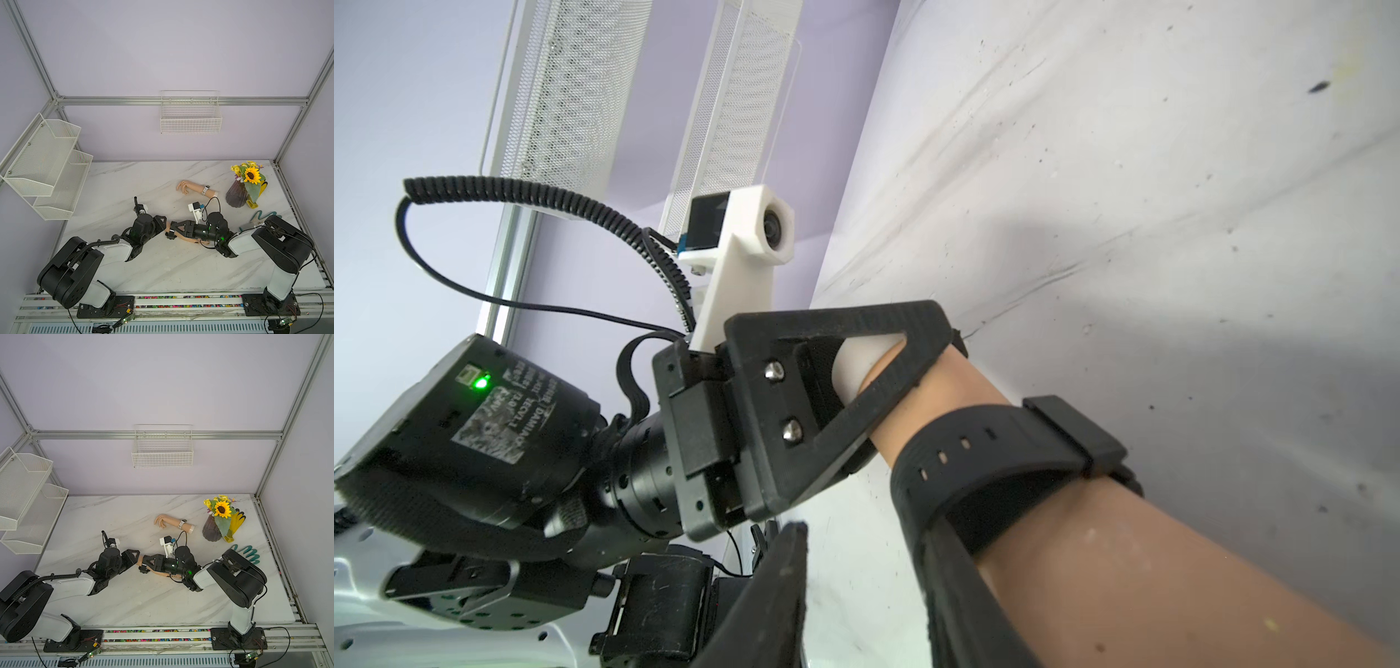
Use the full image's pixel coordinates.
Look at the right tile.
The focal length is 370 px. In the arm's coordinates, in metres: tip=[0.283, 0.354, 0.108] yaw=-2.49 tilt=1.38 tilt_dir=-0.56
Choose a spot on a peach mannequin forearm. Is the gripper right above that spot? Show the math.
Peach mannequin forearm: at (1170, 578)
Where the gripper would land: (1100, 576)
Error right in the picture ≈ 0.045 m
Error up in the picture ≈ -0.010 m
Picture right, in the arm's axes = (cos(yaw), sin(yaw)) = (cos(-2.49), sin(-2.49)) = (-0.795, -0.606)
Picture up, in the arm's axes = (-sin(yaw), cos(yaw)) = (0.606, -0.795)
Move = error right × picture right + error up × picture up = 0.045 × (-0.795, -0.606) + (-0.010) × (0.606, -0.795) = (-0.042, -0.019) m
Target = tip + move = (0.283, 0.354) + (-0.042, -0.019) = (0.241, 0.335) m
Length of the move = √((-0.042)² + (-0.019)²) = 0.046 m
Lined up (within 0.02 m)? 0.046 ≥ 0.02, so no
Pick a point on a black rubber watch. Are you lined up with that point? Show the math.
Black rubber watch: at (998, 439)
Where the gripper would land: (1100, 576)
Error right in the picture ≈ 0.031 m (as if seen from straight overhead; perspective puts the point's pixel left of the landing spot)
Error up in the picture ≈ 0.018 m
Picture right, in the arm's axes = (cos(yaw), sin(yaw)) = (cos(-2.49), sin(-2.49)) = (-0.795, -0.606)
Picture up, in the arm's axes = (-sin(yaw), cos(yaw)) = (0.606, -0.795)
Move = error right × picture right + error up × picture up = 0.031 × (-0.795, -0.606) + 0.018 × (0.606, -0.795) = (-0.014, -0.033) m
Target = tip + move = (0.283, 0.354) + (-0.014, -0.033) = (0.269, 0.321) m
Length of the move = √((-0.014)² + (-0.033)²) = 0.036 m
Lined up (within 0.02 m)? 0.036 ≥ 0.02, so no
